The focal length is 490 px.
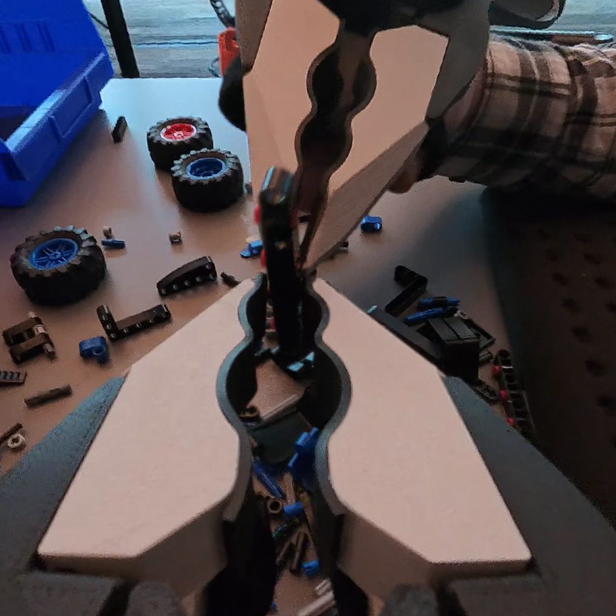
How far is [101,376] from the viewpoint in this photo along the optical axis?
0.271 m

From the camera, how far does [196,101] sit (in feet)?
1.706

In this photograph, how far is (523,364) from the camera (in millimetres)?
261

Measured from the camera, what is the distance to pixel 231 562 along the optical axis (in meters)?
0.190

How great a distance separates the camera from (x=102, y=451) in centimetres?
7.6

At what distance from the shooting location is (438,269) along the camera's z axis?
1.076ft

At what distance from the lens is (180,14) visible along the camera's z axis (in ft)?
9.942

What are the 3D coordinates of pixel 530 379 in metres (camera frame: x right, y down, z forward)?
(0.111, 0.037, 0.250)

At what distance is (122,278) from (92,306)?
1.16 inches

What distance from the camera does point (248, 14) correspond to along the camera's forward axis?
169 mm

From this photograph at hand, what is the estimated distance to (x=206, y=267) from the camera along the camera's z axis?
1.039ft

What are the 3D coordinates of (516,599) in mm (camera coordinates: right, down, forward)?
(25, 35, 58)

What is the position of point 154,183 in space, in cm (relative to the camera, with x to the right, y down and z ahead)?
(-12.9, -10.3, 41.0)
